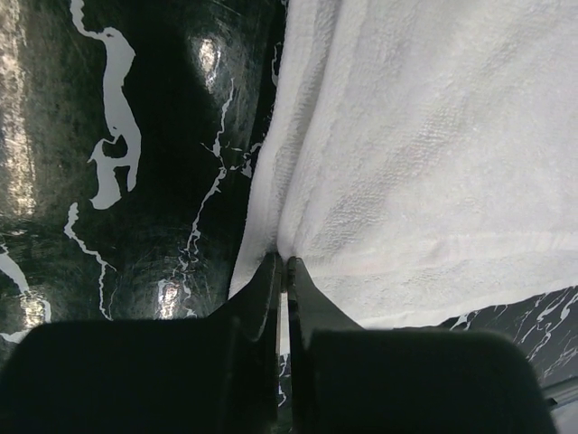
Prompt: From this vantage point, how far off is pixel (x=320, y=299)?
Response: 0.095 m

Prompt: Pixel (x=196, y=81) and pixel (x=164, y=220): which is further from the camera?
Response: pixel (x=164, y=220)

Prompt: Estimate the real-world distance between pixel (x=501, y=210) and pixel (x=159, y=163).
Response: 0.176 m

